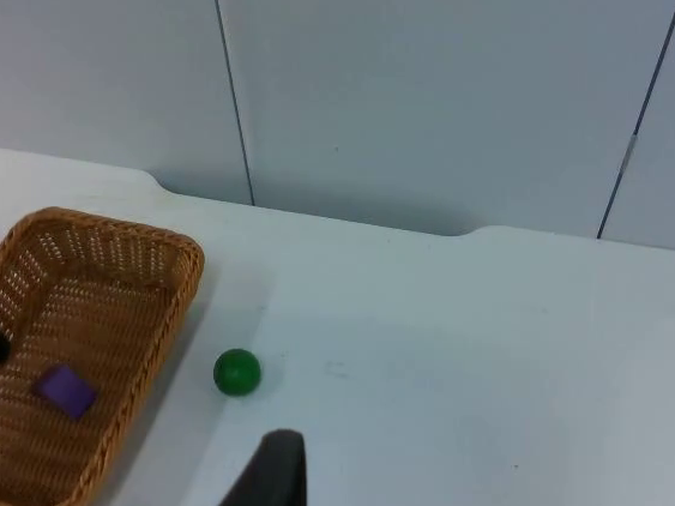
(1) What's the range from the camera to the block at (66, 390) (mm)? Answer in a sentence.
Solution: The z-distance from the camera to the block at (66, 390) is 654 millimeters.
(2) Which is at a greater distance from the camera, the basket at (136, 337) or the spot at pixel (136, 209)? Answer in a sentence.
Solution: Ranking the basket at (136, 337) and the spot at pixel (136, 209) by depth, the farther comes out as the spot at pixel (136, 209).
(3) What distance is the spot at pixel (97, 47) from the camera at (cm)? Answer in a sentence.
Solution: Along the camera's viewing axis, the spot at pixel (97, 47) is 78.2 centimeters out.
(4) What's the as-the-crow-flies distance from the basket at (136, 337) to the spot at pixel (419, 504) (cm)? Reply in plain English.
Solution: Straight-line distance, the basket at (136, 337) to the spot at pixel (419, 504): 32.1 centimeters.
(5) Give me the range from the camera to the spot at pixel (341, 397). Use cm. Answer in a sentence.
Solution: Looking through the camera, the spot at pixel (341, 397) is about 68.0 centimeters away.
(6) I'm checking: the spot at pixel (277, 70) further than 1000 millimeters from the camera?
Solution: No
